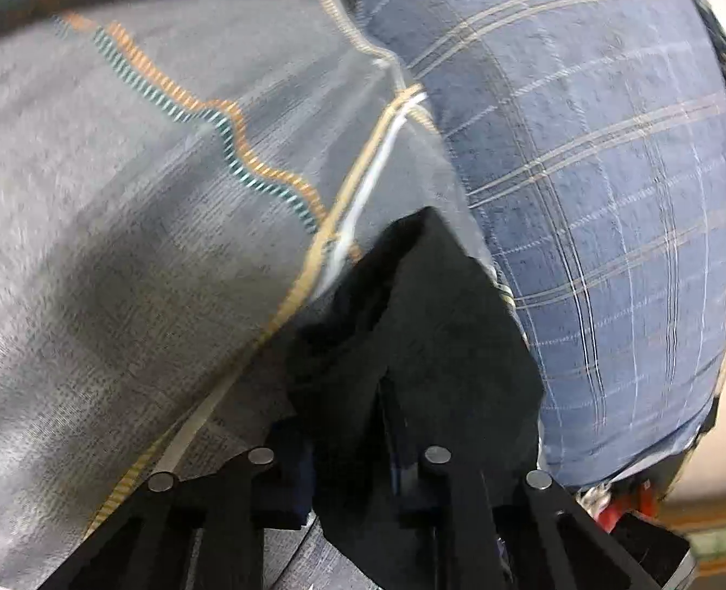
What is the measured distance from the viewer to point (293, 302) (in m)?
0.123

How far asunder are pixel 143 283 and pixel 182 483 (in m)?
0.057

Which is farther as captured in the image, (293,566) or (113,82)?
(293,566)

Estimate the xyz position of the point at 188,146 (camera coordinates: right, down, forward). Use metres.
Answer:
(-0.061, -0.053, 0.098)

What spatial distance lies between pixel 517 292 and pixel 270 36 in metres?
0.374

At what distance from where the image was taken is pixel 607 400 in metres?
0.433

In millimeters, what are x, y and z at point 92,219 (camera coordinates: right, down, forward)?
(-78, -23, 71)

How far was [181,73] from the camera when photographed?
0.100 meters

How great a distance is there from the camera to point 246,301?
0.359 feet

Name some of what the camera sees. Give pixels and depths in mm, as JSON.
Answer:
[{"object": "grey bedsheet", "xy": [93, 248], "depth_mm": 71}, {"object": "large blue plaid pillow", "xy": [609, 194], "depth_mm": 282}, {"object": "pants", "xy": [419, 329], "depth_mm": 137}]

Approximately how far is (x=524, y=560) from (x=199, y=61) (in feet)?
0.659

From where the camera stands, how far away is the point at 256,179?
11.8 cm

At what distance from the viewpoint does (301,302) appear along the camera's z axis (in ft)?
0.414

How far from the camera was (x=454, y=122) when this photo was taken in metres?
0.294

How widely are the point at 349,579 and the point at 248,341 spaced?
5.15 inches

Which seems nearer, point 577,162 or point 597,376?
point 577,162

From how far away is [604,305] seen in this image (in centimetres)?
35.4

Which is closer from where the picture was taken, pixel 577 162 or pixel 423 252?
pixel 423 252
